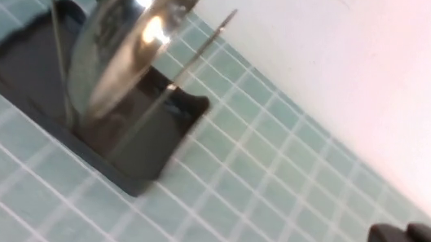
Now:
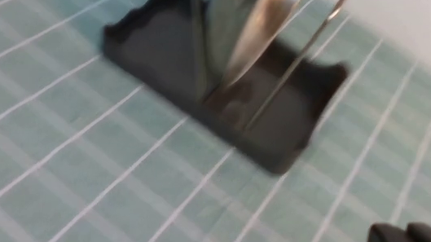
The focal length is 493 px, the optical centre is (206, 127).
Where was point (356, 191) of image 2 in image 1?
[202, 211]
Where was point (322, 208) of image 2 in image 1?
[169, 227]
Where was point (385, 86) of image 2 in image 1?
[246, 113]
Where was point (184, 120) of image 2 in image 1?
[53, 143]
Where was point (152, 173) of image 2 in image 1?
[15, 196]
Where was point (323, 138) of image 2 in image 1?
[181, 162]
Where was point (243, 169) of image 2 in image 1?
[103, 191]
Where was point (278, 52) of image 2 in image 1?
[152, 78]
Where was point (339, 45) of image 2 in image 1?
[211, 71]
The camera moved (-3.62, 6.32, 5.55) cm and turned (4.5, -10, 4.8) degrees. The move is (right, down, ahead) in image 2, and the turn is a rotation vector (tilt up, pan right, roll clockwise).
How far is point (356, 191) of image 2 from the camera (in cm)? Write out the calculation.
Match in image 1: (202, 211)
Lens distortion: small
Without the rotation = (202, 211) rotated by (-4.5, 10, -4.8) degrees = (298, 250)
Disparity in y = 250 - 191 = 59 px
Pixels from centre = 250 - 127 = 123 px
Depth = (focal length · move down - pixels from centre · move ahead) / disparity = (493 · 6.32 - 123 · 5.55) / 59 = (3115.76 - 682.65) / 59 = 2433.11 / 59 = 41.2 cm
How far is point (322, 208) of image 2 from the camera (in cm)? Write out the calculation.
Match in image 1: (169, 227)
Lens distortion: small
Without the rotation = (169, 227) rotated by (-4.5, 10, -4.8) degrees = (266, 268)
Disparity in y = 268 - 208 = 60 px
Pixels from centre = 268 - 127 = 141 px
Depth = (focal length · move down - pixels from centre · move ahead) / disparity = (493 · 6.32 - 141 · 5.55) / 60 = (3115.76 - 782.55) / 60 = 2333.21 / 60 = 38.9 cm
